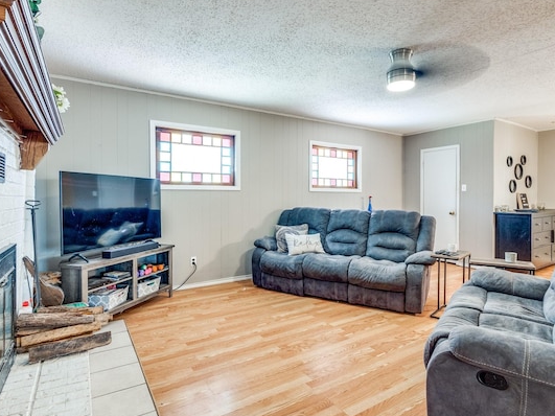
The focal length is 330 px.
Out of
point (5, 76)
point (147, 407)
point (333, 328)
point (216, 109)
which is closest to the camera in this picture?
point (5, 76)

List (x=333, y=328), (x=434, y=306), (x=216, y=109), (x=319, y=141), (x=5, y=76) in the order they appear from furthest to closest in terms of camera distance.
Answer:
(x=319, y=141)
(x=216, y=109)
(x=434, y=306)
(x=333, y=328)
(x=5, y=76)

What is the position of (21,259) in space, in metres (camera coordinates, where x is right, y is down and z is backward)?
(-1.80, 0.36, -2.42)

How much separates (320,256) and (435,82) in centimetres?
228

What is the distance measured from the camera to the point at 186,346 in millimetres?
2591

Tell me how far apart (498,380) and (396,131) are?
553cm

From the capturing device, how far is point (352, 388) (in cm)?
200

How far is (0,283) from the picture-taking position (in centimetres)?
165

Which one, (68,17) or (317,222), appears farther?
(317,222)

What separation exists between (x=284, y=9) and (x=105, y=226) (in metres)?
2.50

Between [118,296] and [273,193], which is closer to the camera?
[118,296]

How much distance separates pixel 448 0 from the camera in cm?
201

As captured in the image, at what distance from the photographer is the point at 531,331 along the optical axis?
1756 millimetres

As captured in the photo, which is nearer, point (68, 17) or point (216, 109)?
point (68, 17)

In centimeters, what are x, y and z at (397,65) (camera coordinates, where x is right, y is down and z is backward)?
(104, -123, -283)

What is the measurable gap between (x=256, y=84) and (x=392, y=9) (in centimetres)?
178

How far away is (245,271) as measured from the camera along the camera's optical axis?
4.68 meters

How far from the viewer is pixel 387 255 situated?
151 inches

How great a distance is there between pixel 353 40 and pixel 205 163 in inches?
98.7

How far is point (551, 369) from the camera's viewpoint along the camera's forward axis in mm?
1165

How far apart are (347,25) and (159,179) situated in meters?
2.68

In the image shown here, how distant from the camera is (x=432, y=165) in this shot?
5.96 m

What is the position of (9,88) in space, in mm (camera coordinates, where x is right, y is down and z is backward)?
(-961, -431, -1225)
